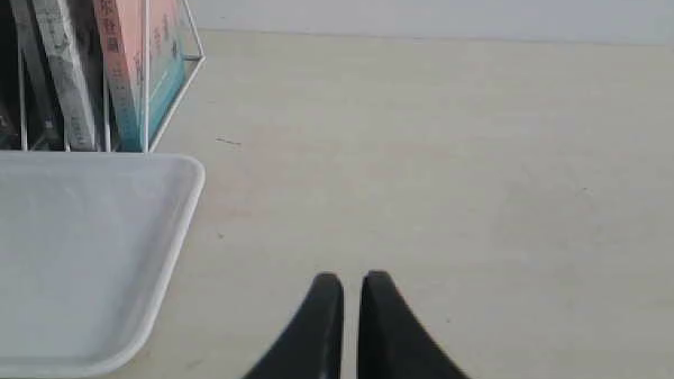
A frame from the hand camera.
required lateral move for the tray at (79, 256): left
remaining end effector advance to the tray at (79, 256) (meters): 0.215
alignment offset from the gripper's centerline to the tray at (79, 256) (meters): left by 0.175 / down by 0.108
